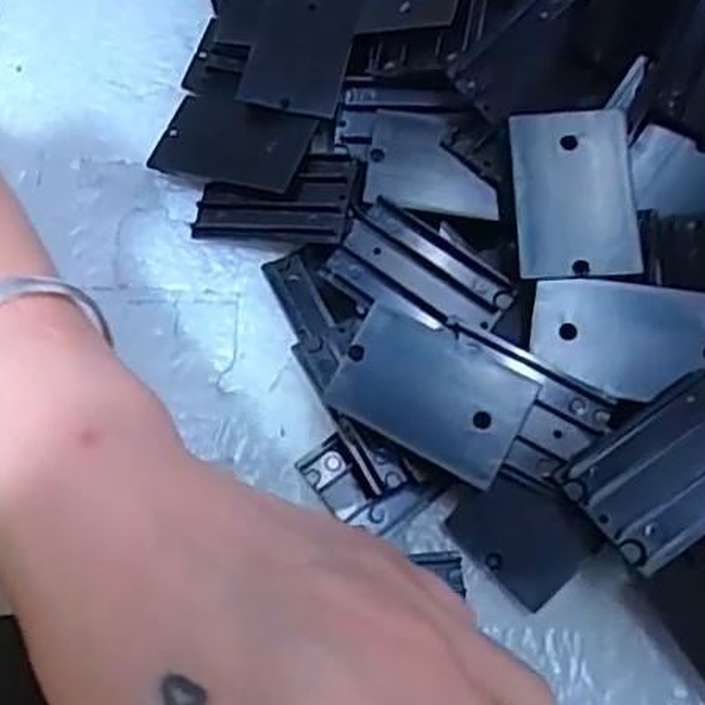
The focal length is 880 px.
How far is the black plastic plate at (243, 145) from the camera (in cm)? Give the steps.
Endpoints: (163, 132), (303, 158)
True span ≈ 5.1 cm
Span in pixels = √((303 - 163)² + (158 - 132)²) = 142 px
Depth = focal length × true span / span in pixels = 880 × 5.1 / 142 = 31.6 cm
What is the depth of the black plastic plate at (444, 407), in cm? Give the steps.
Endpoints: (350, 344), (517, 436)
True span ≈ 5.7 cm
Span in pixels = √((517 - 350)² + (436 - 344)²) = 191 px
Depth = focal length × true span / span in pixels = 880 × 5.7 / 191 = 26.3 cm
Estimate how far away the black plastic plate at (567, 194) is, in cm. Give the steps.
Endpoints: (575, 111), (575, 276)
True span ≈ 5.2 cm
Span in pixels = 276 - 111 = 165 px
Depth = focal length × true span / span in pixels = 880 × 5.2 / 165 = 27.7 cm
